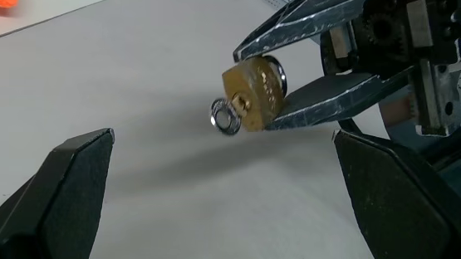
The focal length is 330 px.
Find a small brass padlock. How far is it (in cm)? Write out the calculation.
Pixel: (255, 83)
Edge pixels: (249, 59), (249, 130)
Apparent size = 130 - 59 = 71 px
Real size ~ 2.6 cm
Depth = focal length * real size / apparent size = 330 * 2.6 / 71 = 12.1 cm
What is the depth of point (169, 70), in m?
0.302
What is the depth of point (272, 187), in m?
0.264
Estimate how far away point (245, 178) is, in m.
0.253
